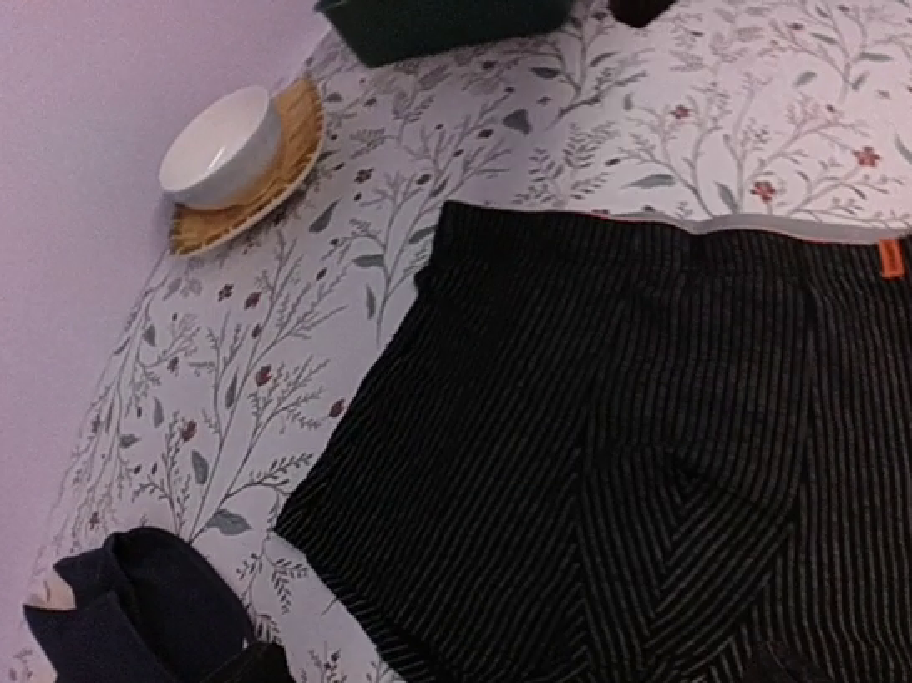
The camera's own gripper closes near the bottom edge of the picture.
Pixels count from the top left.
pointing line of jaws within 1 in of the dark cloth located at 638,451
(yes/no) No.
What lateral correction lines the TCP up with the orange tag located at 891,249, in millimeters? 183 mm right.
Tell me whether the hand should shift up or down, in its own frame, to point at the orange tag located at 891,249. Up.
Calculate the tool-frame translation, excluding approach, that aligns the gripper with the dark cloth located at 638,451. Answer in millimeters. 52 mm right, then 39 mm down.
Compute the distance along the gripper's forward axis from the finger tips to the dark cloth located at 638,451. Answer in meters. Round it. 0.14 m.
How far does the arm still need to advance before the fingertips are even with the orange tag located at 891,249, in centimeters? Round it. 18 cm.
